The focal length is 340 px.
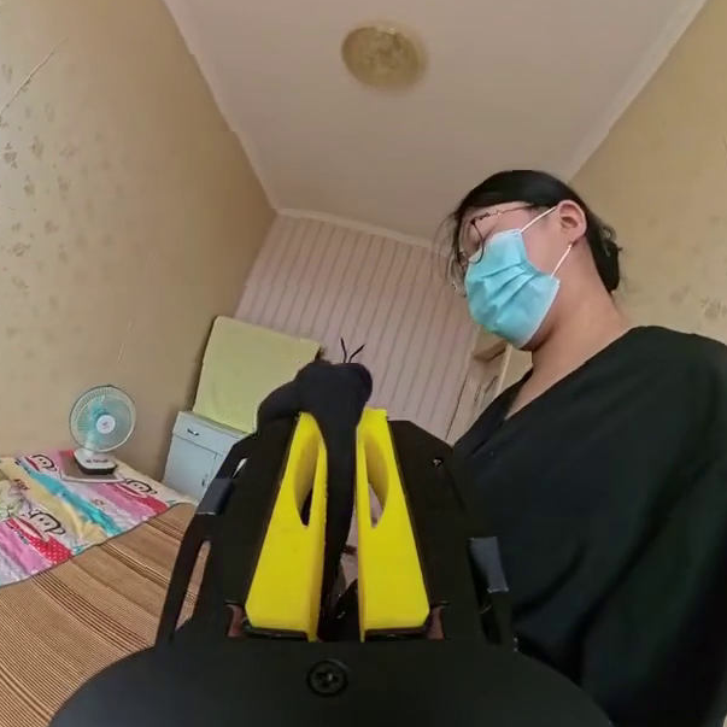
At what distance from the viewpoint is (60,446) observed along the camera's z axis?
48.09 inches

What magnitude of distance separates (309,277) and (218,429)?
1.41 meters

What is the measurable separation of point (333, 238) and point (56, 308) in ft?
7.20

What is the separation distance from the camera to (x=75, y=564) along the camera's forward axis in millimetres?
629

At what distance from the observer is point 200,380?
2.42 meters

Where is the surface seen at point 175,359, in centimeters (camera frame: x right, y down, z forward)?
(-125.7, -5.4, 207.3)

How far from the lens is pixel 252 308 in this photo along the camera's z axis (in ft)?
8.94

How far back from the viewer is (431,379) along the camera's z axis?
2633 mm

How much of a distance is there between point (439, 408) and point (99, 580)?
2388 mm

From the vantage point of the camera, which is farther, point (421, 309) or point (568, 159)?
point (421, 309)

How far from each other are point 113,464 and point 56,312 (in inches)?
30.73

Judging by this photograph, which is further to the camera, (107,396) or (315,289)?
(315,289)

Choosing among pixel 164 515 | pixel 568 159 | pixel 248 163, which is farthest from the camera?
pixel 248 163

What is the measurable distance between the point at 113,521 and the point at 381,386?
2.01 meters

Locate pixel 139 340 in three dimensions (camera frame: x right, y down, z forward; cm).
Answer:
(-127.8, -16.8, 169.6)

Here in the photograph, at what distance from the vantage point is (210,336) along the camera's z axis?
2439 mm

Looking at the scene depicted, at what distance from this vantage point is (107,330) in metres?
1.45

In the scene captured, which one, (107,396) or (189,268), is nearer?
(107,396)

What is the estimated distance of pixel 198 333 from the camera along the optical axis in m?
2.26

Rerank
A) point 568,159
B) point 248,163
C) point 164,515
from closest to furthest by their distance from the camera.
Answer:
point 164,515 < point 568,159 < point 248,163

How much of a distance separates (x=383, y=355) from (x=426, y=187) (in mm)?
1289

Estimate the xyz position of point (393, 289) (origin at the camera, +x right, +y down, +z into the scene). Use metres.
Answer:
(0.248, -0.603, 2.757)

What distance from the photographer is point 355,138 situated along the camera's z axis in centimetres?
195.0
